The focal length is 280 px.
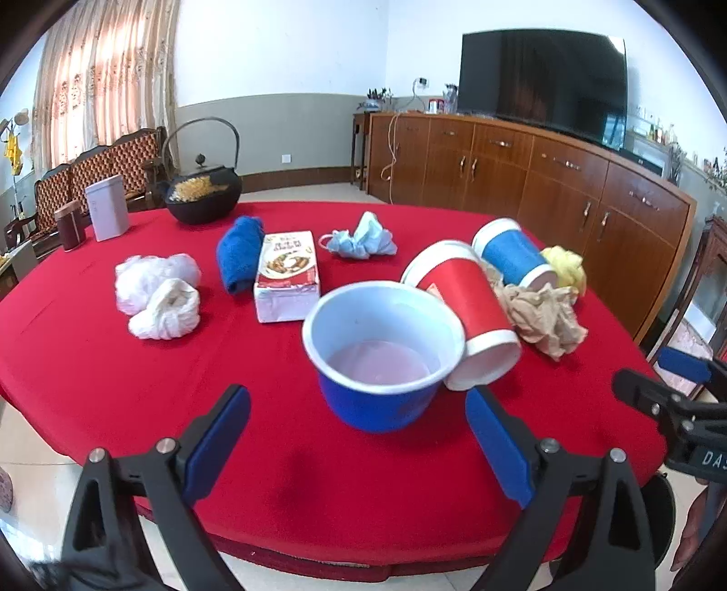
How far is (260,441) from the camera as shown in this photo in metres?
0.135

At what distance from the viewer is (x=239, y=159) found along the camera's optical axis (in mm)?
2152

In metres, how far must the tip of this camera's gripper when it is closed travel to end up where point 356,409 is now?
0.014

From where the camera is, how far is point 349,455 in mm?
133

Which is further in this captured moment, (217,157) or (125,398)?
(217,157)

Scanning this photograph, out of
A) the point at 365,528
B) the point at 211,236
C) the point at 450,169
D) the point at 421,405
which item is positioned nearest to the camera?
the point at 365,528

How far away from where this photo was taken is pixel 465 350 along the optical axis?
0.140m

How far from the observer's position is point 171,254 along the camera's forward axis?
0.322m

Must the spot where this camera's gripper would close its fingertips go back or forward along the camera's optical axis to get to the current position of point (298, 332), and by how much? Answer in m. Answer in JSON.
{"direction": "forward", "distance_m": 0.079}

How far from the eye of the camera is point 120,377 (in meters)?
0.154

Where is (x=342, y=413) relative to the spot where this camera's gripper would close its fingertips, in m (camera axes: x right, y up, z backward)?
(-0.007, -0.020, -0.011)

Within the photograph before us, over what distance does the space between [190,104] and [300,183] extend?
140.7 cm

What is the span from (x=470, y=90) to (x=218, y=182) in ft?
5.982

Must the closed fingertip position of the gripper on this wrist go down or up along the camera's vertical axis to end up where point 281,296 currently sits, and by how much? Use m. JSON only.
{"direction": "up", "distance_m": 0.045}

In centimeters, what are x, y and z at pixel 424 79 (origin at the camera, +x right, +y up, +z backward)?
(59.0, 199.0, -173.3)

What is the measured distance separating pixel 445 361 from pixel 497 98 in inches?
72.37

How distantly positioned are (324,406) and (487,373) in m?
0.102

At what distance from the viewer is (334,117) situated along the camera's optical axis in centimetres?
223.0

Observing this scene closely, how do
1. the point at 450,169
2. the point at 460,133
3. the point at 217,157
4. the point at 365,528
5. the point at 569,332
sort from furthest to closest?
the point at 217,157 > the point at 450,169 > the point at 460,133 > the point at 569,332 > the point at 365,528

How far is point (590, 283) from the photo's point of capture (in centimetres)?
83.8

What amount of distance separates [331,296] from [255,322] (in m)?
0.091

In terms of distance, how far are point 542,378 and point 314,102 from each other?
9.257ft

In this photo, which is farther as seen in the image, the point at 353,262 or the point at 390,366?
the point at 353,262

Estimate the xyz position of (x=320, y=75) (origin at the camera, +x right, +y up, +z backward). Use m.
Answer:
(-0.336, 2.228, -1.928)

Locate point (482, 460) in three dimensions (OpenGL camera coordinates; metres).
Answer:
(0.071, -0.084, -0.128)

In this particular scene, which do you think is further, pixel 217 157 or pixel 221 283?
pixel 217 157

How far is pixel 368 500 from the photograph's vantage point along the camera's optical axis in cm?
11.3
